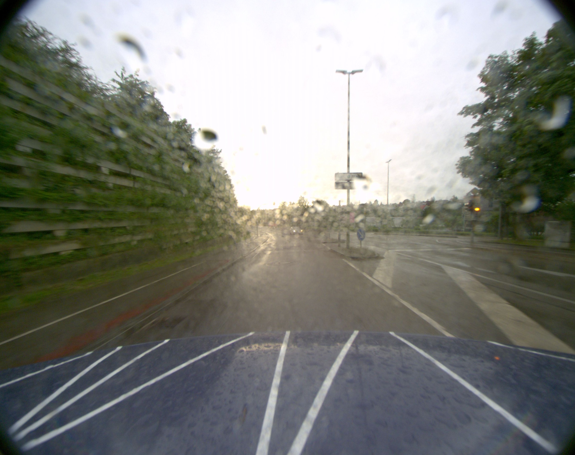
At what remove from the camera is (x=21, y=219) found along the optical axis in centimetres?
498

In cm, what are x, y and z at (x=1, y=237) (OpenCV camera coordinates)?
(-642, 18, 451)

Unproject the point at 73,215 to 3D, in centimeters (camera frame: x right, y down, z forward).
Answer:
(-650, -43, 609)

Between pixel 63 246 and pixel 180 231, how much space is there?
19.2 feet

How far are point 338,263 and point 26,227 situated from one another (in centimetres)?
959

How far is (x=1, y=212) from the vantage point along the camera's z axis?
4.61m

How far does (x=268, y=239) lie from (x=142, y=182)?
18047 millimetres

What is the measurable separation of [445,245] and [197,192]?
1959 cm

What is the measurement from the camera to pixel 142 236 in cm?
850

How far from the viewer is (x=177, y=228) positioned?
11235mm

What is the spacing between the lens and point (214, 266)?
27.6ft

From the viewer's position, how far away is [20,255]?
470 cm

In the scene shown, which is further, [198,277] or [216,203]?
[216,203]

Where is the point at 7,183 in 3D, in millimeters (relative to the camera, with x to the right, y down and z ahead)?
(-6893, -1139, 4955)

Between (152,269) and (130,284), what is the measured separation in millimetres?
1902

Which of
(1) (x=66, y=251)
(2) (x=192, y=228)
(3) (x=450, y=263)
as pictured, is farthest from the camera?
(2) (x=192, y=228)

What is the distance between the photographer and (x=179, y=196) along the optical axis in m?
13.1

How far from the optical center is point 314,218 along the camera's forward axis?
170ft

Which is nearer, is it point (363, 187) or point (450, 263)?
point (450, 263)

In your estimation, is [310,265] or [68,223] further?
[310,265]

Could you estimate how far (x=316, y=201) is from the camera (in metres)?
53.2

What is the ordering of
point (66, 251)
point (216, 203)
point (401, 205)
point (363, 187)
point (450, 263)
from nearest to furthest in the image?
point (66, 251) < point (450, 263) < point (363, 187) < point (216, 203) < point (401, 205)

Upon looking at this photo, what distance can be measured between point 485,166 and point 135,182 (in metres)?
23.0
